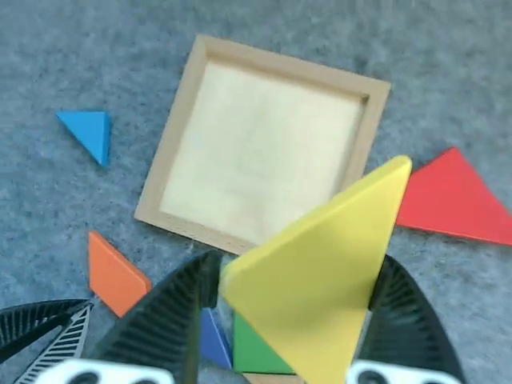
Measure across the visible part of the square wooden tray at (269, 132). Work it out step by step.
True size ≈ 12.1 cm
Opposite edges: (228, 250), (295, 58)
Size in pixels = √((295 - 228)² + (250 - 58)²) = 203 px
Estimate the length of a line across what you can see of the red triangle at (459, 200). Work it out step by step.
True size ≈ 4.2 cm
Opposite edges: (453, 235), (467, 161)
Size in pixels = √((467 - 453)² + (235 - 161)²) = 75 px
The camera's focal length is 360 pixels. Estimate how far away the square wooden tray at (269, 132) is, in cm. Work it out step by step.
Distance = focal length · true size / size in pixels = 360 · 12.1 / 203 = 21.5 cm
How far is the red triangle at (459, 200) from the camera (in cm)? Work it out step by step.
Distance = focal length · true size / size in pixels = 360 · 4.2 / 75 = 20.2 cm
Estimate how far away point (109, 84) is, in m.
0.238
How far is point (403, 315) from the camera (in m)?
0.093
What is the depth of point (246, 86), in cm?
22.5
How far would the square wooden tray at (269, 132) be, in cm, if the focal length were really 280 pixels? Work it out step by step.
Distance = focal length · true size / size in pixels = 280 · 12.1 / 203 = 16.7 cm
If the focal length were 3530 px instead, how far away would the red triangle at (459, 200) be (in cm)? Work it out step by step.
Distance = focal length · true size / size in pixels = 3530 · 4.2 / 75 = 197.7 cm
